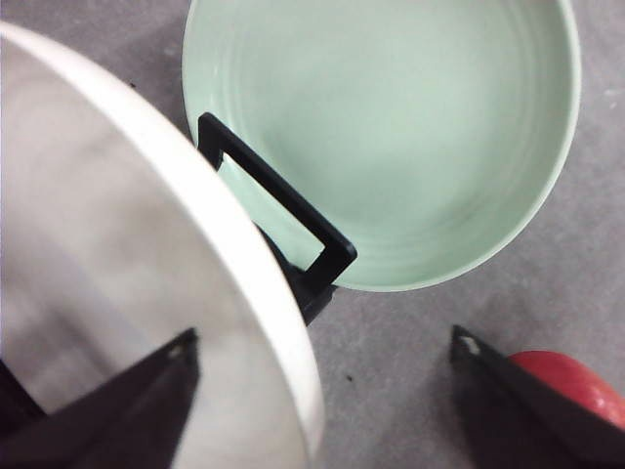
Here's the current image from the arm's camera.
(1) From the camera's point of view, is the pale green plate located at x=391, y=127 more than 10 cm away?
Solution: yes
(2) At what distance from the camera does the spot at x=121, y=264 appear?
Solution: ~16.0 cm
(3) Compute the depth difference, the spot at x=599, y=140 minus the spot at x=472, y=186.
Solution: ~16.2 cm
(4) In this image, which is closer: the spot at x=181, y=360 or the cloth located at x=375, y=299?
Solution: not visible
